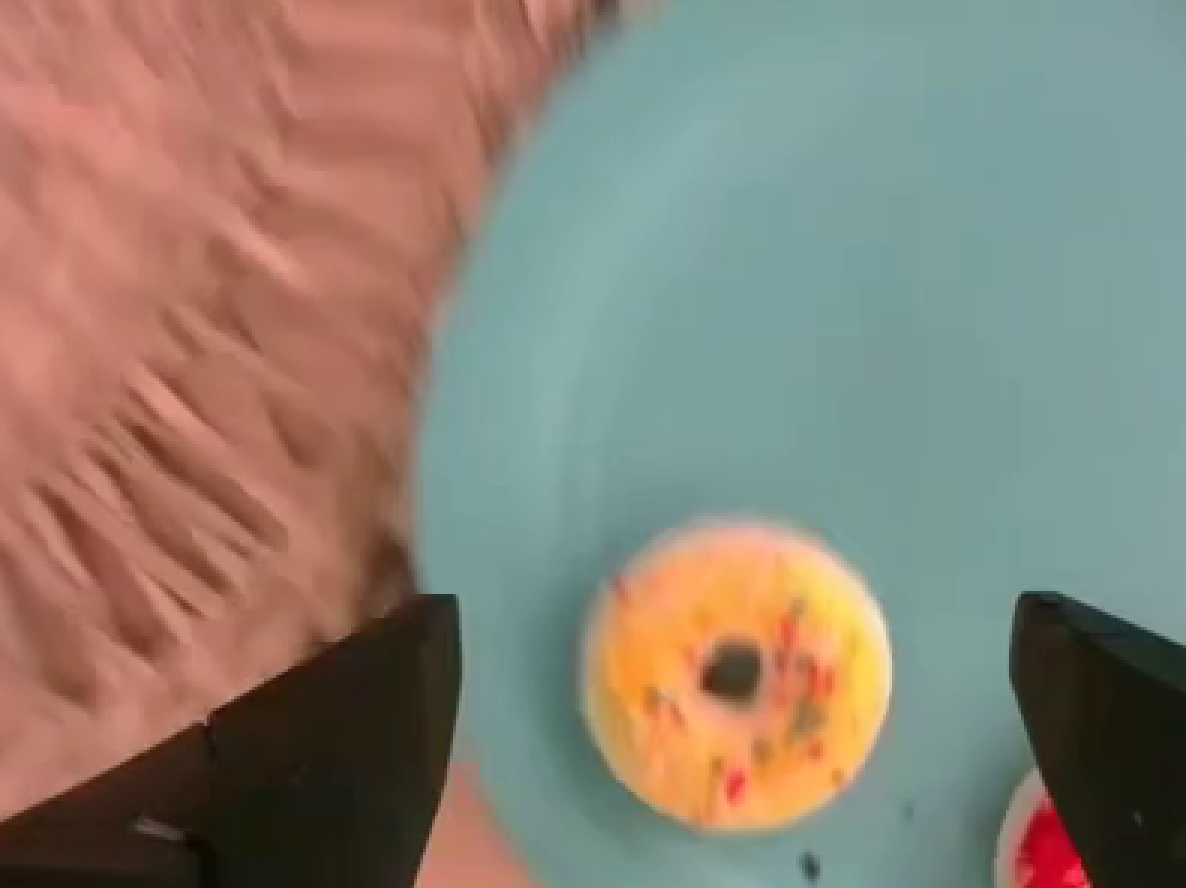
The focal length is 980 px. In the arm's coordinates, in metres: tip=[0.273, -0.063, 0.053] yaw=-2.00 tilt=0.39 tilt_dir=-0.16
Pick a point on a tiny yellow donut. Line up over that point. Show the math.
Tiny yellow donut: at (737, 691)
Going straight down, the gripper lands at: (765, 604)
Offset right in the picture ≈ -0.005 m
Offset up in the picture ≈ -0.014 m
Picture right, in the arm's axes = (cos(yaw), sin(yaw)) = (cos(-2.00), sin(-2.00)) = (-0.416, -0.909)
Picture up, in the arm's axes = (-sin(yaw), cos(yaw)) = (0.909, -0.416)
Move = offset right · picture right + offset up · picture up = -0.005 · (-0.416, -0.909) + (-0.014) · (0.909, -0.416) = (-0.011, 0.010) m
Target = tip + move = (0.273, -0.063) + (-0.011, 0.010) = (0.262, -0.053) m
Distance to move = √((-0.011)² + 0.010²) = 0.015 m
Already lined up (within 0.02 m)? 0.015 < 0.02, so yes
